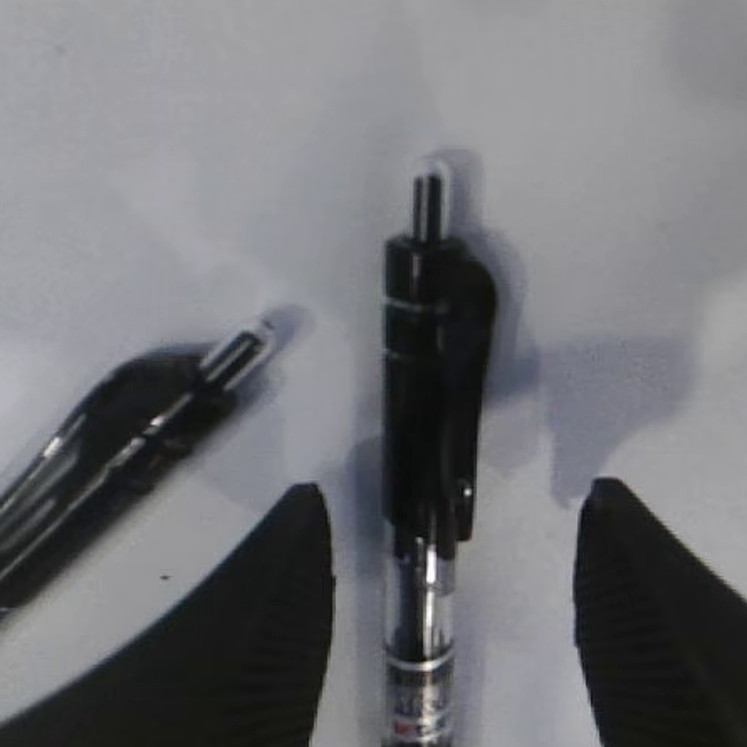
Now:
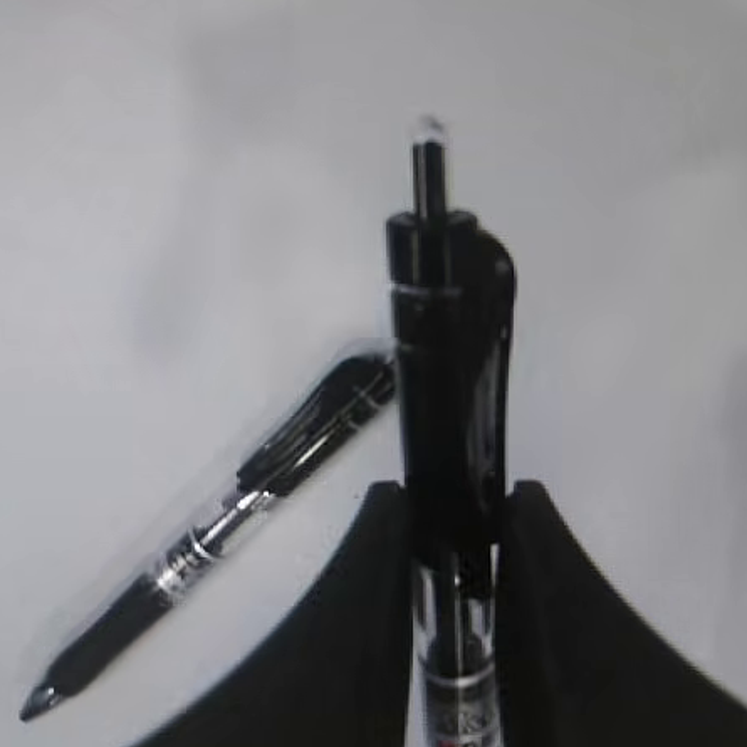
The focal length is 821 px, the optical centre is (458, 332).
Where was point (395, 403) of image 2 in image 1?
[221, 428]
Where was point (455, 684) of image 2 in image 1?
moved
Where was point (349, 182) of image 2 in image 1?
[94, 29]
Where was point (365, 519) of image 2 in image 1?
on the gripper
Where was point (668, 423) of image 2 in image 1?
[665, 434]
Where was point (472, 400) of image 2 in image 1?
moved
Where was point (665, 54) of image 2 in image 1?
out of view
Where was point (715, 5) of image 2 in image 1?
out of view
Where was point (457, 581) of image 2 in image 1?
moved
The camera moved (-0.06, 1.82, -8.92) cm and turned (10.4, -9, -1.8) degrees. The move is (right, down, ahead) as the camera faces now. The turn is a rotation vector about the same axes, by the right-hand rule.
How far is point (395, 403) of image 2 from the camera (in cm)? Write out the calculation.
Same point in image 1: (221, 428)
Lens distortion: small
Corrected for the turn = (221, 428) rotated by (-10.4, 9, 1.8) degrees = (345, 573)
Shift in y = 573 − 403 = 170 px
Pixels from centre = 573 − 332 = 241 px
Depth = (focal length × move down − pixels from centre × move ahead) ÷ shift = (821 × 1.82 − 241 × (-8.92)) ÷ 170 = (1494.22 − (-2149.72)) ÷ 170 = 3643.94 ÷ 170 = 21.4 cm
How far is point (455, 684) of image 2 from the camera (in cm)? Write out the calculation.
Same point in image 1: it moved, so can't triangulate
Depth ≈ 11.8 cm
